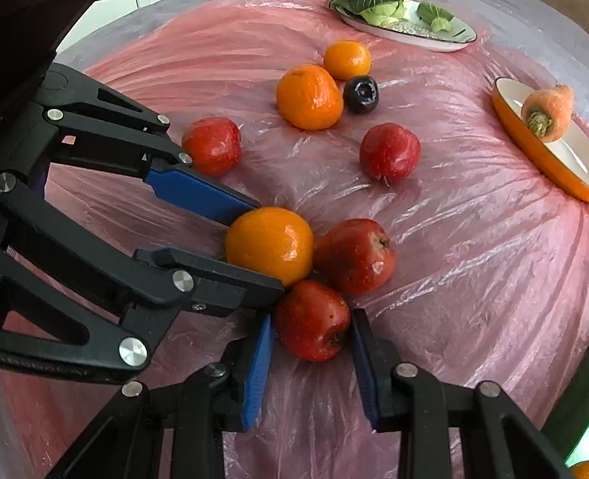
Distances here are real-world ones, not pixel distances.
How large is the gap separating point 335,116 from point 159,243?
126 millimetres

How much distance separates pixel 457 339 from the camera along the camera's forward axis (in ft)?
0.33

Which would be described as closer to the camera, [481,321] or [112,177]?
[481,321]

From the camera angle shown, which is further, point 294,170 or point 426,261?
point 294,170

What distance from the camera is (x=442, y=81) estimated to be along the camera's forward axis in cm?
20.1

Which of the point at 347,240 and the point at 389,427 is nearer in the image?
the point at 389,427

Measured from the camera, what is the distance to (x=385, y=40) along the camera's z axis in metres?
0.23

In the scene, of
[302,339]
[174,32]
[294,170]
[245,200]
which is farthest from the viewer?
[174,32]

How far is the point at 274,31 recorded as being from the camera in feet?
0.71

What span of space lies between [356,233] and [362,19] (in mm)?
297

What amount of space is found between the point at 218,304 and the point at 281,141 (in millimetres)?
110

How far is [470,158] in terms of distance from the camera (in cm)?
15.3

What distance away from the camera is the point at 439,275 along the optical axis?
0.12m

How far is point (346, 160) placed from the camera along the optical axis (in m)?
0.16

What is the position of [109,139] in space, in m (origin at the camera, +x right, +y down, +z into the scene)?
(-0.071, -0.038, 0.087)

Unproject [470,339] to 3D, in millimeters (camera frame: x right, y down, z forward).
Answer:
(75, 43, 100)

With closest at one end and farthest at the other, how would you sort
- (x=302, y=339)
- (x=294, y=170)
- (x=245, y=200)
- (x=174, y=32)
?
1. (x=302, y=339)
2. (x=245, y=200)
3. (x=294, y=170)
4. (x=174, y=32)

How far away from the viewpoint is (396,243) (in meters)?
0.12

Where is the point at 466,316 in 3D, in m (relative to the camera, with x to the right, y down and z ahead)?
(0.076, 0.034, 0.105)

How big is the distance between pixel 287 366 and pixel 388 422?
52 millimetres

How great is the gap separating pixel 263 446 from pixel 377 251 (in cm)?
8.8

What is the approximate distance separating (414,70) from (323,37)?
0.09 metres

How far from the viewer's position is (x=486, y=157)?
6.14 inches
